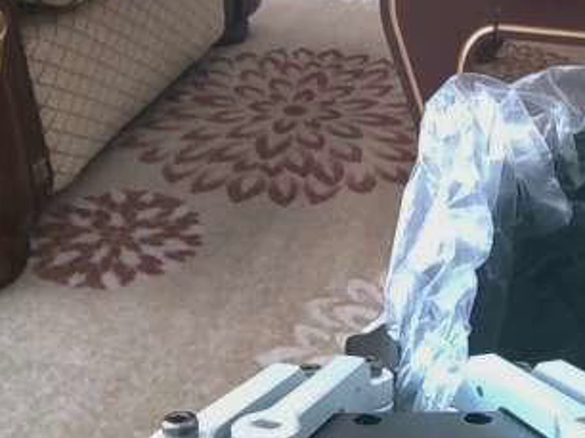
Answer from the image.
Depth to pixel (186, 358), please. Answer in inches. 31.2 in.
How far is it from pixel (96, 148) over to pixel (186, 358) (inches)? 15.3 in.
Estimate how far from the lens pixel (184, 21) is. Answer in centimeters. 125.9 cm.
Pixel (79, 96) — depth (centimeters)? 98.2 cm.
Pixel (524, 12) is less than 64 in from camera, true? Yes.
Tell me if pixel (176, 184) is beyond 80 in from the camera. No.
